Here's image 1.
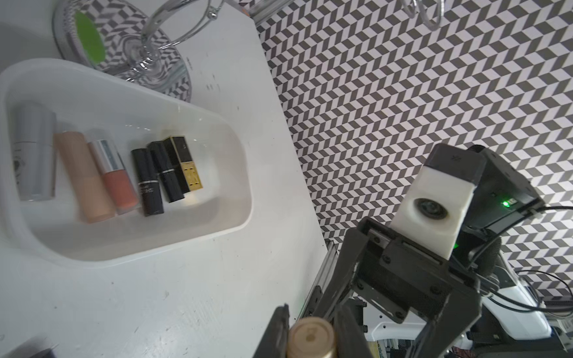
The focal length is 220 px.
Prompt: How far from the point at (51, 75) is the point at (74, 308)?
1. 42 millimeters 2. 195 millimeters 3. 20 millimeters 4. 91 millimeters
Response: 2. 195 millimeters

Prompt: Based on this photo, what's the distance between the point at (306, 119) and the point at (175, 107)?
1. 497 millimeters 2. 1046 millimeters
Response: 1. 497 millimeters

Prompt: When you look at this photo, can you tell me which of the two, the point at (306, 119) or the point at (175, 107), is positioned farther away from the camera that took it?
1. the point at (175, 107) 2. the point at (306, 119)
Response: 2. the point at (306, 119)

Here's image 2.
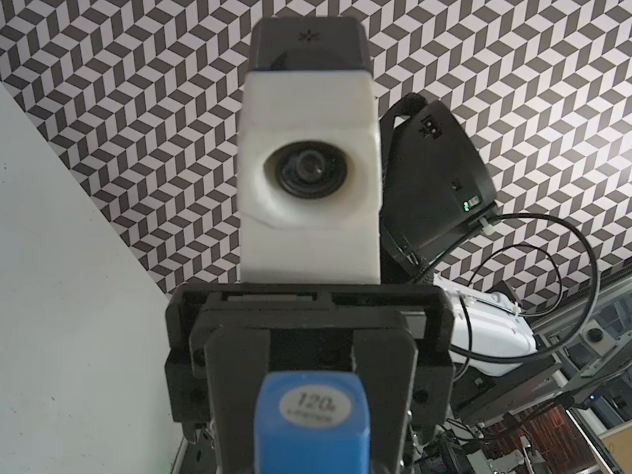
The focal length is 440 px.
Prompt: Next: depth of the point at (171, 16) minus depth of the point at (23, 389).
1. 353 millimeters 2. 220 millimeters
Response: 2. 220 millimeters

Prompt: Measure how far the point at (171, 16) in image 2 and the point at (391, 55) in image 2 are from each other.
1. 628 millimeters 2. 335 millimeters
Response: 2. 335 millimeters

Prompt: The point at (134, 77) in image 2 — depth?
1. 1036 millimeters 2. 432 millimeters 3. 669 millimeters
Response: 3. 669 millimeters

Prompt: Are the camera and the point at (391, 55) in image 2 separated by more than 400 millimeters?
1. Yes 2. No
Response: 1. Yes

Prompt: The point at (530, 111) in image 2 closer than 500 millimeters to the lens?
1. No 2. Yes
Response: 1. No

